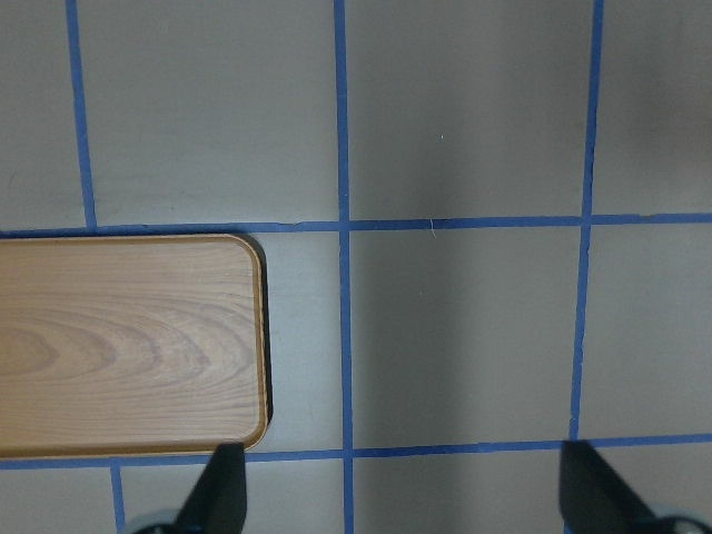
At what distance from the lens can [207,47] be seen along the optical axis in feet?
1.56

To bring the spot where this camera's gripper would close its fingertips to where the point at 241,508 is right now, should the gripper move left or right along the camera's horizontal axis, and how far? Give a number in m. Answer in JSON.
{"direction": "left", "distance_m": 0.045}

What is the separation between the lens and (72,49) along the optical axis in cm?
47.0

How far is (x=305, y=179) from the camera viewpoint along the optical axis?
499 mm

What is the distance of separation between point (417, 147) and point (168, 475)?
425mm

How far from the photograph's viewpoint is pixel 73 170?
1.600ft

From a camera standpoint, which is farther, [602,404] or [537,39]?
[602,404]

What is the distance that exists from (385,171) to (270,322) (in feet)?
0.62

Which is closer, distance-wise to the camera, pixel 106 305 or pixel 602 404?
pixel 106 305

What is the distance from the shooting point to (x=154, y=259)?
1.649ft

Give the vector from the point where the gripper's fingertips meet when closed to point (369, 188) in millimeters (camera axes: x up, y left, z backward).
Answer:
(134, 3, -343)

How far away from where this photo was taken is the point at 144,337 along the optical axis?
51.4cm

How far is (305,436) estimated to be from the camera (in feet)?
1.77

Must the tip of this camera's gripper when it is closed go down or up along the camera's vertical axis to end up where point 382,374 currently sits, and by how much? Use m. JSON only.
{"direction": "down", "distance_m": 0.054}

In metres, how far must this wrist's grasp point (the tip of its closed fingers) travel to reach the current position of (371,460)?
0.42

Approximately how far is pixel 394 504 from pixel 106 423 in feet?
1.03

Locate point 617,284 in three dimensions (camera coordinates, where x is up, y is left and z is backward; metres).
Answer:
(-0.019, -0.265, -0.530)

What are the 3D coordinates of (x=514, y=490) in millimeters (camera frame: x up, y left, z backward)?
(-245, -168, -562)

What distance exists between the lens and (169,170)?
49.2cm

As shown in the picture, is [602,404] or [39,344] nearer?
[39,344]

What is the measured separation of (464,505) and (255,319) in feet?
1.00

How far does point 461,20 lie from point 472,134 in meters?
0.10

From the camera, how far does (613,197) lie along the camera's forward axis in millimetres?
516

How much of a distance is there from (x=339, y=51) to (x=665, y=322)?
1.416ft

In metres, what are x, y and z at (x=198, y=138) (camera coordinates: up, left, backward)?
(0.121, 0.154, -0.488)
